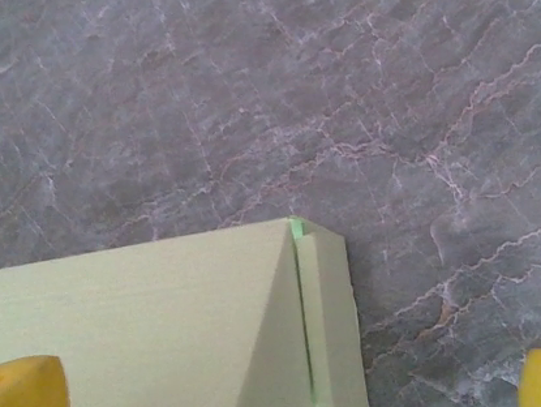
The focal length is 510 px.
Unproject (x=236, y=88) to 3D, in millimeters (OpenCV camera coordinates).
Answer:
(-14, -47, 208)

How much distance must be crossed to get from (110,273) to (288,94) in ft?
0.307

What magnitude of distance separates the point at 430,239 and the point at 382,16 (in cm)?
8.5

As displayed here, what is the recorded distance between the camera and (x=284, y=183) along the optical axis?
0.640 feet

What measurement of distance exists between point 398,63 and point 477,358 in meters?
0.105

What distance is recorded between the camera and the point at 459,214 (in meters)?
0.170

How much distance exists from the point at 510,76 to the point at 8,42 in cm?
23.7

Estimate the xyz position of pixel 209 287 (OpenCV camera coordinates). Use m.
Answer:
(-0.017, 0.023, 0.141)

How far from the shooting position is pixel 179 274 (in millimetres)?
152

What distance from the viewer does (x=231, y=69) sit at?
210 millimetres

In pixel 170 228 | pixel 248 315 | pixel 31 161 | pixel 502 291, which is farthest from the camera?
pixel 31 161

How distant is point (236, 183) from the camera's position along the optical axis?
203 mm

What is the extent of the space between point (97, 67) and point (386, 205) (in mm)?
148

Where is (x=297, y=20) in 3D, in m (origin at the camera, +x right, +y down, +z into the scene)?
(0.011, -0.074, 0.201)

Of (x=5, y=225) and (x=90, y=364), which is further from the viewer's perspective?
(x=5, y=225)

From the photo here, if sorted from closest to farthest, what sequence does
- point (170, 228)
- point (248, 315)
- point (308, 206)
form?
point (248, 315) < point (308, 206) < point (170, 228)

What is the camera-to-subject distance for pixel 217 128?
0.209 m

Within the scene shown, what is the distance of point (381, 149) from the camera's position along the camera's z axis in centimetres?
18.3

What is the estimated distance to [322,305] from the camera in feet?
0.486

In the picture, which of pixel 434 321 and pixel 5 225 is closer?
pixel 434 321

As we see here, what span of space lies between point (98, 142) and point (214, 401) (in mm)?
155

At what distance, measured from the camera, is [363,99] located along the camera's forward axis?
18.7 centimetres

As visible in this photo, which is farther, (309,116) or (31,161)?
(31,161)
